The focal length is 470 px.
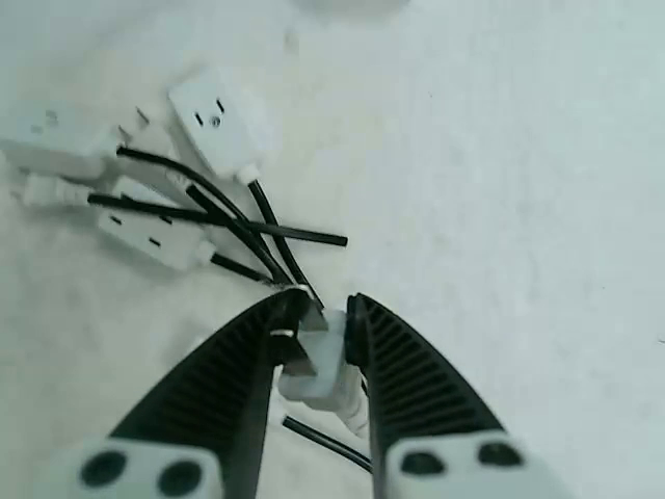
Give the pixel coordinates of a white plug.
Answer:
(324, 372)

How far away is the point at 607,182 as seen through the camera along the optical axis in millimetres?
234

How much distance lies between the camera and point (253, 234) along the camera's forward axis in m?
0.224

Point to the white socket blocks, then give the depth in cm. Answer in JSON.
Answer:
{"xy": [213, 114], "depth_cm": 21.9}

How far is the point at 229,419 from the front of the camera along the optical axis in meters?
0.088

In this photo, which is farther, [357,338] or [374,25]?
[374,25]

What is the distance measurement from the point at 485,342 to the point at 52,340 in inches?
8.65

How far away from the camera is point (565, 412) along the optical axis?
23.2 cm

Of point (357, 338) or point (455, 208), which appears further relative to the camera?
point (455, 208)

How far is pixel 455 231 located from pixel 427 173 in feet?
0.107

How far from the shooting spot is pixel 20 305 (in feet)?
0.790

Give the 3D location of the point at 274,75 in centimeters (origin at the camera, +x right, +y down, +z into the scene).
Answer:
(-3.4, -8.9, 23.8)

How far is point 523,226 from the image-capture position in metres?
0.234

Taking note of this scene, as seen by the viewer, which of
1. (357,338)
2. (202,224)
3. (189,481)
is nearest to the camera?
(189,481)

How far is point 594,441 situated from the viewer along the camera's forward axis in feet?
0.758

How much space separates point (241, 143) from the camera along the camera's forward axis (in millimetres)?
219

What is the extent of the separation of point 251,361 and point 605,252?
0.652ft

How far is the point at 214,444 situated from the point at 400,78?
203 millimetres

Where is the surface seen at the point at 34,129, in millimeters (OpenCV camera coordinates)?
(-142, -56, 216)
